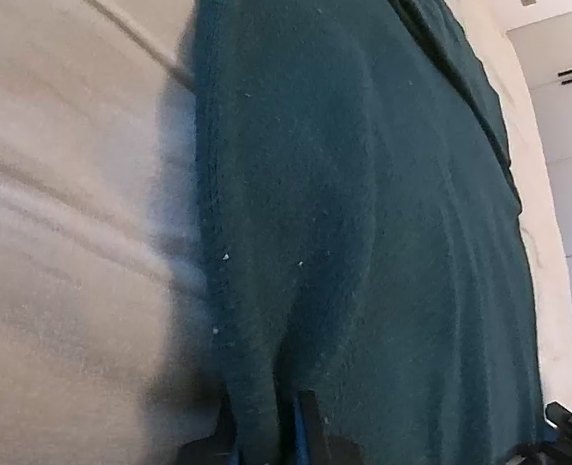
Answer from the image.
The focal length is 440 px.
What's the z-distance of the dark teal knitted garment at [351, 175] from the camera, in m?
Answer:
Looks like 0.173 m.
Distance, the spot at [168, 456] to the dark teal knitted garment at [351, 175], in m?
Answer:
Roughly 0.123 m in a straight line.
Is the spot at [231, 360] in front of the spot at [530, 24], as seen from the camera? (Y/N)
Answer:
Y.
